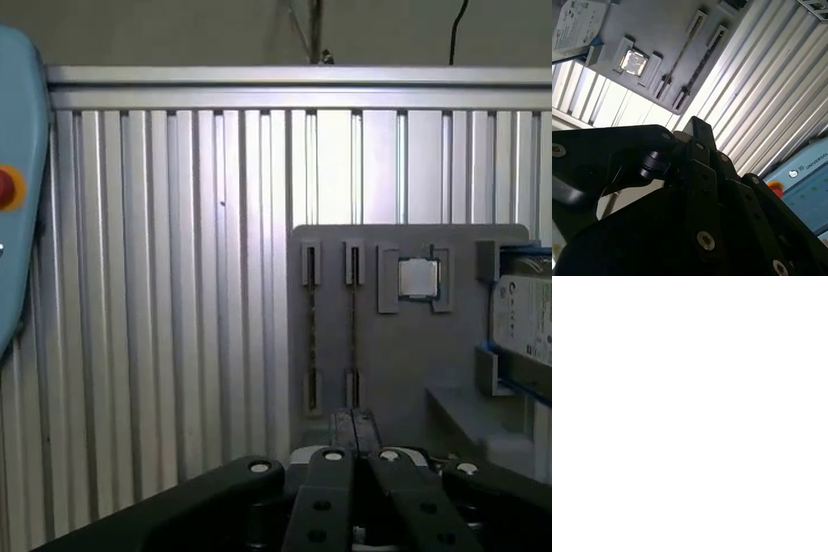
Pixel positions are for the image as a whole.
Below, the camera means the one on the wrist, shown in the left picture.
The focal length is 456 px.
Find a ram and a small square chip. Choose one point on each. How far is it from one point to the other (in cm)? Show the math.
Ram: pixel (352, 328), depth ≈ 39.2 cm
Small square chip: pixel (415, 279), depth ≈ 38.6 cm
Difference in the image plane ≈ 6.7 cm
Depth difference = 39.2 - 38.6 = 0.6 cm
Distance = √(difference in the image plane² + depth difference²) = √(6.7² + 0.6²) = 6.7 cm
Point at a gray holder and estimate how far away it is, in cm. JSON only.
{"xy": [410, 381], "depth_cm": 39.9}
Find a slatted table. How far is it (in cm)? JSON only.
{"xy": [180, 288], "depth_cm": 39.6}
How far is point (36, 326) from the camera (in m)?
0.394
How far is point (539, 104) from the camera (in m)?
0.393
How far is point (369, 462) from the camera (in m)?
0.109
